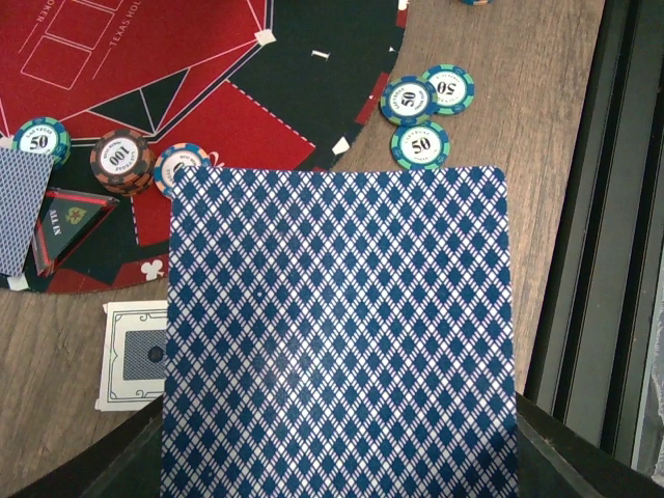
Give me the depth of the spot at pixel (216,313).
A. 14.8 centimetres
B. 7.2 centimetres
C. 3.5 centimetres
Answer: B
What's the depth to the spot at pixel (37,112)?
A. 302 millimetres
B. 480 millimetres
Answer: A
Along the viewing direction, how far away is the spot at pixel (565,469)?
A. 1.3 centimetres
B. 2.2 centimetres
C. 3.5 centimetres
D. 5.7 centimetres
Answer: D
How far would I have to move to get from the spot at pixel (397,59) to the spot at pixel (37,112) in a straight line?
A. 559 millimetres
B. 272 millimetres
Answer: B
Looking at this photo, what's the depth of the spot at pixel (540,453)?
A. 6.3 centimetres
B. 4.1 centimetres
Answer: A
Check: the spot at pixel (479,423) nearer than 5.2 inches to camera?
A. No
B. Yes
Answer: B
